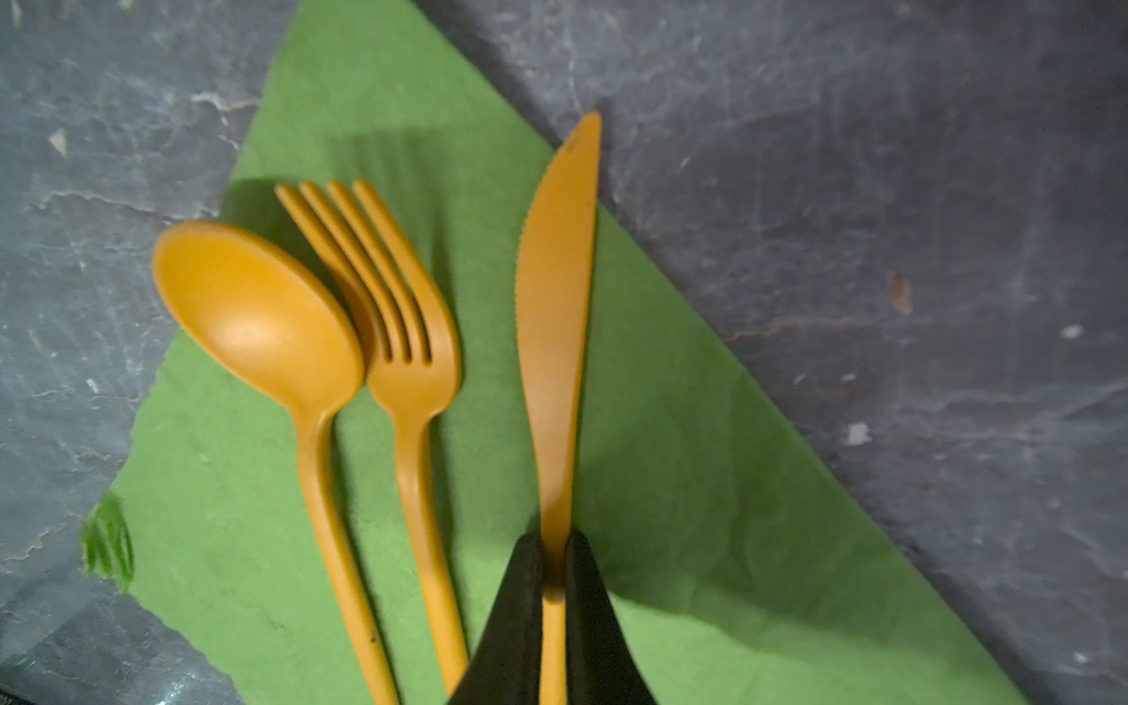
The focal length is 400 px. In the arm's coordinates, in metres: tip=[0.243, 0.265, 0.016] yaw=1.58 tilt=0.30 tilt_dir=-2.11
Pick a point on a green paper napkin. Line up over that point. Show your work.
Green paper napkin: at (672, 487)
Spot straight below the gripper: (549, 561)
Error right in the picture ~ 0.025 m
Error up in the picture ~ 0.024 m
Picture right, in the arm's axes = (cos(yaw), sin(yaw)) = (cos(1.58), sin(1.58)) = (-0.009, 1.000)
Picture up, in the arm's axes = (-sin(yaw), cos(yaw)) = (-1.000, -0.009)
Move = error right * picture right + error up * picture up = 0.025 * (-0.009, 1.000) + 0.024 * (-1.000, -0.009) = (-0.024, 0.025) m
Goal = tip + move = (0.243, 0.265) + (-0.024, 0.025) = (0.219, 0.290) m
Length of the move = sqrt((-0.024)**2 + 0.025**2) = 0.035 m
Lined up to begin with (within 0.02 m)? 0.035 >= 0.02, so no
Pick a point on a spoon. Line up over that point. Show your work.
Spoon: at (262, 316)
Spot straight below the gripper: (549, 561)
Error right in the picture ~ -0.055 m
Error up in the picture ~ 0.057 m
Picture right, in the arm's axes = (cos(yaw), sin(yaw)) = (cos(1.58), sin(1.58)) = (-0.009, 1.000)
Picture up, in the arm's axes = (-sin(yaw), cos(yaw)) = (-1.000, -0.009)
Move = error right * picture right + error up * picture up = -0.055 * (-0.009, 1.000) + 0.057 * (-1.000, -0.009) = (-0.057, -0.056) m
Goal = tip + move = (0.243, 0.265) + (-0.057, -0.056) = (0.186, 0.209) m
Length of the move = sqrt((-0.057)**2 + (-0.056)**2) = 0.080 m
Lined up to begin with (within 0.02 m)? 0.080 >= 0.02, so no
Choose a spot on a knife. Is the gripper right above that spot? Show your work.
Knife: at (556, 342)
Spot straight below the gripper: (549, 561)
Error right in the picture ~ 0.001 m
Error up in the picture ~ 0.053 m
Picture right, in the arm's axes = (cos(yaw), sin(yaw)) = (cos(1.58), sin(1.58)) = (-0.009, 1.000)
Picture up, in the arm's axes = (-sin(yaw), cos(yaw)) = (-1.000, -0.009)
Move = error right * picture right + error up * picture up = 0.001 * (-0.009, 1.000) + 0.053 * (-1.000, -0.009) = (-0.053, 0.001) m
Goal = tip + move = (0.243, 0.265) + (-0.053, 0.001) = (0.190, 0.266) m
Length of the move = sqrt((-0.053)**2 + 0.001**2) = 0.053 m
Lined up (within 0.02 m)? 0.053 >= 0.02, so no
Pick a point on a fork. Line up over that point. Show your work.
Fork: at (415, 366)
Spot straight below the gripper: (549, 561)
Error right in the picture ~ -0.029 m
Error up in the picture ~ 0.045 m
Picture right, in the arm's axes = (cos(yaw), sin(yaw)) = (cos(1.58), sin(1.58)) = (-0.009, 1.000)
Picture up, in the arm's axes = (-sin(yaw), cos(yaw)) = (-1.000, -0.009)
Move = error right * picture right + error up * picture up = -0.029 * (-0.009, 1.000) + 0.045 * (-1.000, -0.009) = (-0.045, -0.029) m
Goal = tip + move = (0.243, 0.265) + (-0.045, -0.029) = (0.198, 0.236) m
Length of the move = sqrt((-0.045)**2 + (-0.029)**2) = 0.054 m
Lined up to begin with (within 0.02 m)? 0.054 >= 0.02, so no
